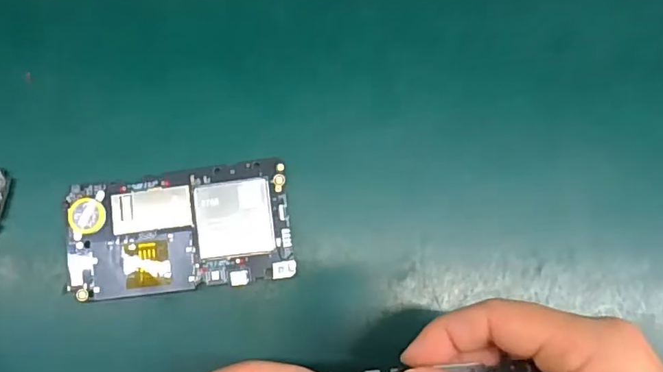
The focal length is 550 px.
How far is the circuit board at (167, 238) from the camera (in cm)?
30.4
